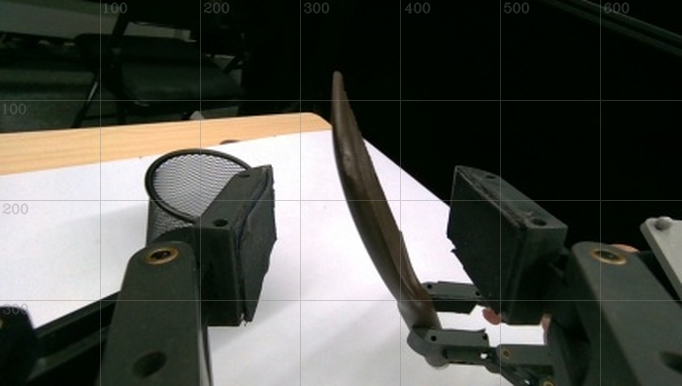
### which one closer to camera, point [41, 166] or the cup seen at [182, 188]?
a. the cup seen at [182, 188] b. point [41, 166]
a. the cup seen at [182, 188]

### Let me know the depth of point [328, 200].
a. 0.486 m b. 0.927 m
a. 0.486 m

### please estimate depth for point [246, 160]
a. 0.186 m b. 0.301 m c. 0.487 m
c. 0.487 m

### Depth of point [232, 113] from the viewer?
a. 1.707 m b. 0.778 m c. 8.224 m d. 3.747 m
a. 1.707 m

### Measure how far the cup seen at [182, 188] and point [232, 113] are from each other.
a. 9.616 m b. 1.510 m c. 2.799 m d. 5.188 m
b. 1.510 m

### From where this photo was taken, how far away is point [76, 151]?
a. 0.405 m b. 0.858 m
a. 0.405 m

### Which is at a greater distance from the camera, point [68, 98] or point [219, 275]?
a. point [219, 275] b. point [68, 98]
b. point [68, 98]

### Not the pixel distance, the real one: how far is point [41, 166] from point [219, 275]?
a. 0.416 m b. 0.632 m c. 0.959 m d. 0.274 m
a. 0.416 m

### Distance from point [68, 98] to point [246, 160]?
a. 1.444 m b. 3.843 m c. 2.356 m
a. 1.444 m

